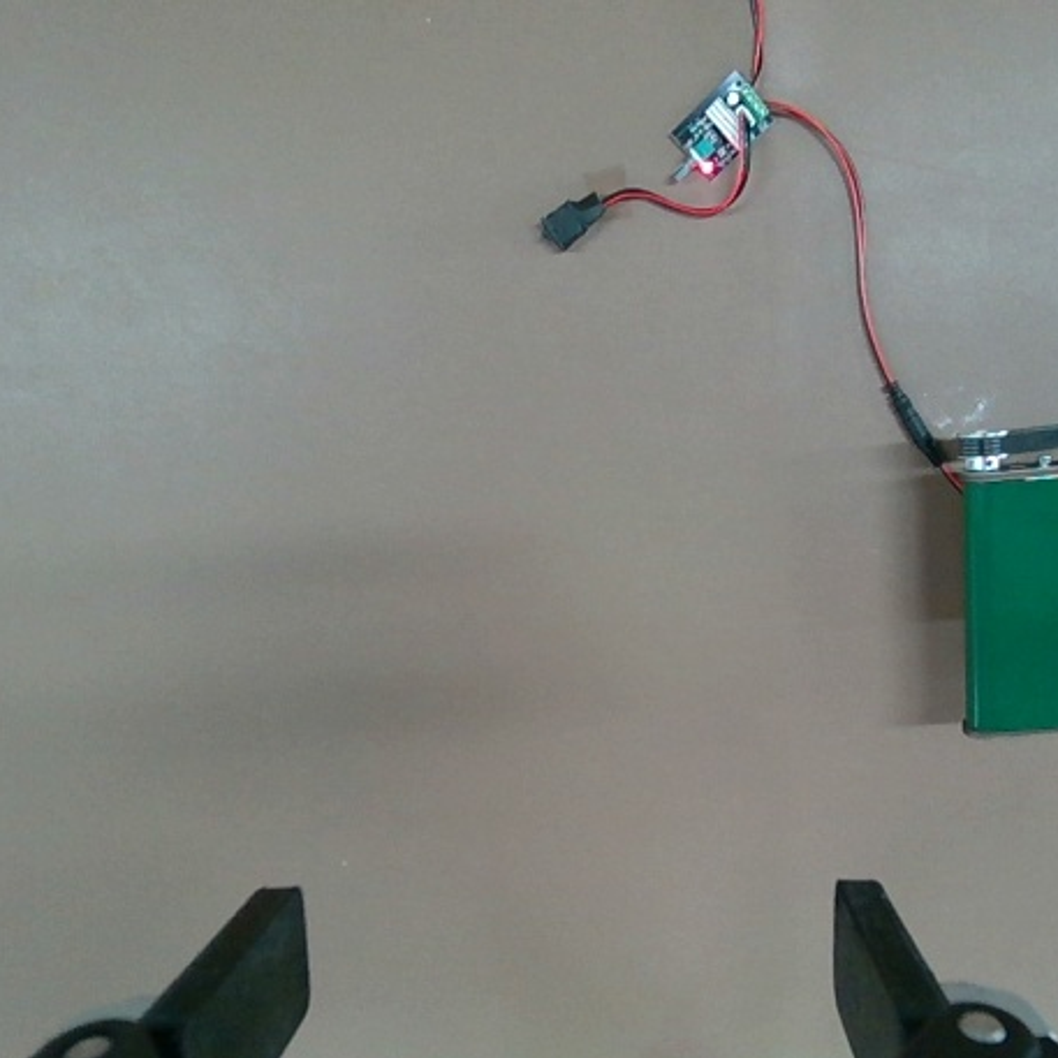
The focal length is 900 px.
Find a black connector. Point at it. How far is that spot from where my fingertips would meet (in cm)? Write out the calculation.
Where the fingertips would meet: pixel (576, 904), depth ≈ 16.4 cm
Black connector: pixel (570, 218), depth ≈ 52.5 cm
Forward = object depth - fingertip depth = 52.5 - 16.4 = 36.1 cm
Right of the fingertips ≈ -2.6 cm
Down from the fingertips ≈ -26.6 cm
Straight-line distance = sqrt(forward^2 + right^2 + down^2) = sqrt(36.1^2 + (-2.6)^2 + (-26.6)^2) = 44.9 cm
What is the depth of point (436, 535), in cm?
58.1
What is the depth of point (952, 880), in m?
0.63
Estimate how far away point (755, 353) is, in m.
0.55
